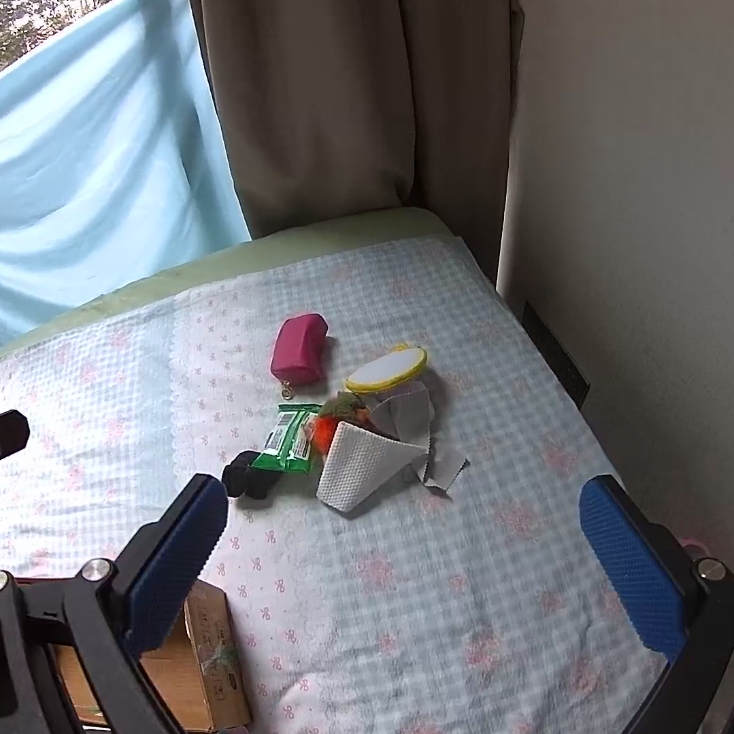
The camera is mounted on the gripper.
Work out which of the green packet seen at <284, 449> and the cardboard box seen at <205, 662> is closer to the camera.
cardboard box
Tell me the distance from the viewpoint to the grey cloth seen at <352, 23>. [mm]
520
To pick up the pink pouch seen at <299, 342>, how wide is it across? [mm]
71
